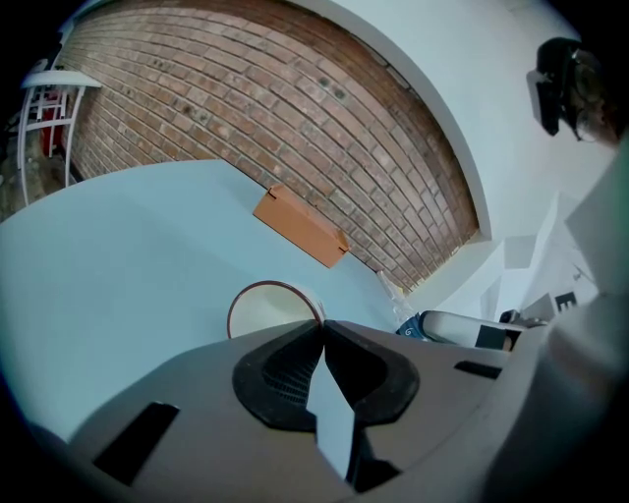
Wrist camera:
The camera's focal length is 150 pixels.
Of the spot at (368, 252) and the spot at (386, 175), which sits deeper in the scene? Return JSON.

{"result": "spot at (368, 252)"}

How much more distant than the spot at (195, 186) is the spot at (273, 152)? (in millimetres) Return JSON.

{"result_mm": 213}

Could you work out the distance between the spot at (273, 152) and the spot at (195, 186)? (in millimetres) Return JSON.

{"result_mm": 313}

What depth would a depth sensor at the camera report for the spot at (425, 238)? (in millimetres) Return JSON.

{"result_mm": 672}

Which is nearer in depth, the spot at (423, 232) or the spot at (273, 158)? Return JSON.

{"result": "spot at (273, 158)"}

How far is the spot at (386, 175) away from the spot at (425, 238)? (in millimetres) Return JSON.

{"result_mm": 403}

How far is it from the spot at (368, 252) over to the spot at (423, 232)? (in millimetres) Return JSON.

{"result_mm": 311}

